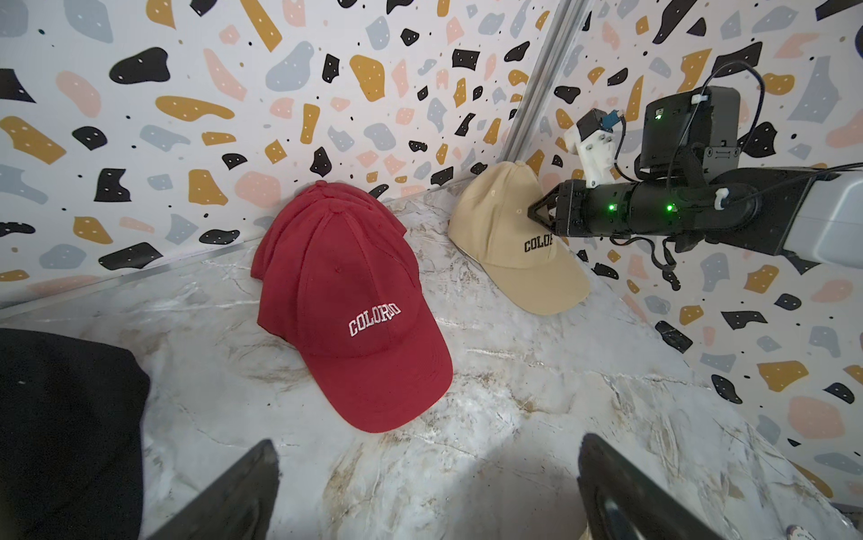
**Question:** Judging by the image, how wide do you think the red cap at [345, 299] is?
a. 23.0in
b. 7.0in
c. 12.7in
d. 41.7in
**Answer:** b.

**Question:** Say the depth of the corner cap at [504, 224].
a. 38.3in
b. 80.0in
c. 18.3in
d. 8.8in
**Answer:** c.

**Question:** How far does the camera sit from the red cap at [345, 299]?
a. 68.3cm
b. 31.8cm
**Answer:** b.

